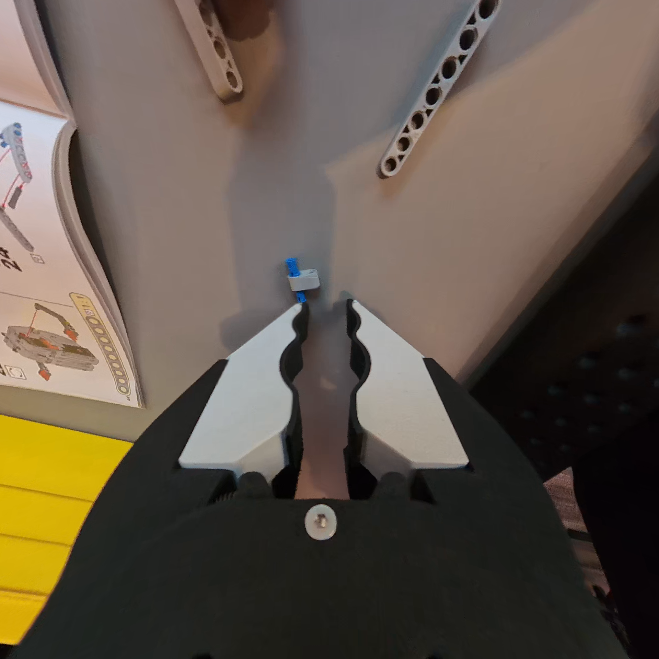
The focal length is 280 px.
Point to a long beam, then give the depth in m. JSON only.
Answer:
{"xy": [438, 85], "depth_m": 0.096}

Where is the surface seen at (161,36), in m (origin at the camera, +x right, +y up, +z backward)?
(-0.059, 0.104, -0.098)

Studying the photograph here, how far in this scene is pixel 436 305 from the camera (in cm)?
15.2

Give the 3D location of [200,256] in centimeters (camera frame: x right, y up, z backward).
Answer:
(-6.6, 3.8, -14.3)

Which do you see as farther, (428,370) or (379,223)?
(379,223)

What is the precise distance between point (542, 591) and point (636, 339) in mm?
146

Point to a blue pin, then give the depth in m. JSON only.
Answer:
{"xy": [292, 267], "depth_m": 0.137}

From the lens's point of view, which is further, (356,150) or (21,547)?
(21,547)

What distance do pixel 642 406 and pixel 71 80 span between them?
1.025 ft

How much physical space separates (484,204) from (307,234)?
80mm

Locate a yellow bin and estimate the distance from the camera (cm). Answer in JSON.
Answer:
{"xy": [46, 499], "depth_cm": 18.9}

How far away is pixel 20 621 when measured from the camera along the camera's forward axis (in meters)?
0.264

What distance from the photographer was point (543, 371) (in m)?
0.147

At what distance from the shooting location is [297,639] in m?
0.038

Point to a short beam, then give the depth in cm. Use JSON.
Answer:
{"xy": [221, 49], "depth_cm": 9.6}

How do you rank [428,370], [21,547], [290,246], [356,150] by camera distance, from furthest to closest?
[21,547] → [290,246] → [356,150] → [428,370]

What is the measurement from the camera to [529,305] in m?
0.149

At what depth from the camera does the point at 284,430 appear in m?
0.071

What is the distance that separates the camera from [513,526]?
0.053m

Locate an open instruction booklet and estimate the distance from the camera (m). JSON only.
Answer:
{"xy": [53, 285], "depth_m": 0.140}

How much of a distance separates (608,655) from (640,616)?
0.792ft

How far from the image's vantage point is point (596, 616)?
0.043 meters
